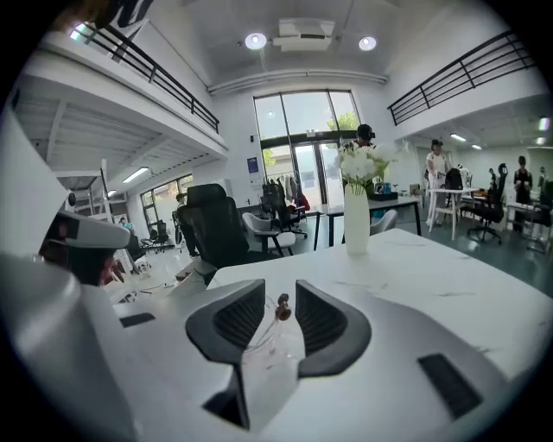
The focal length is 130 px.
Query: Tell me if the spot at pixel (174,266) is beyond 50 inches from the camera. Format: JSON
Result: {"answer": true}
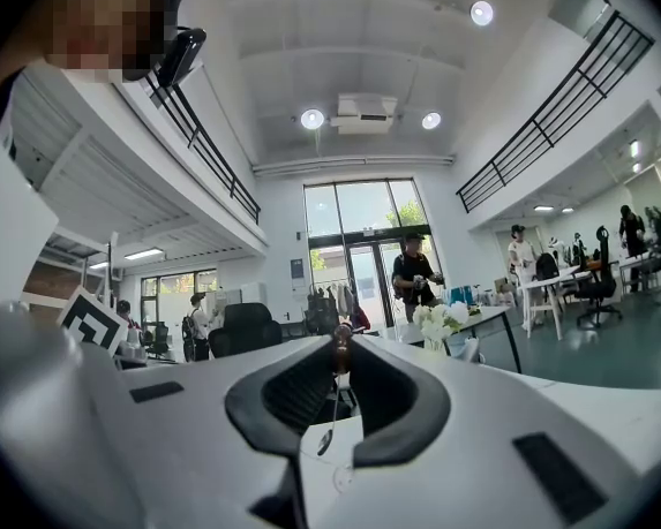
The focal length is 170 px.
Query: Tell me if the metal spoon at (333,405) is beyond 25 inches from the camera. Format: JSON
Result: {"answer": true}
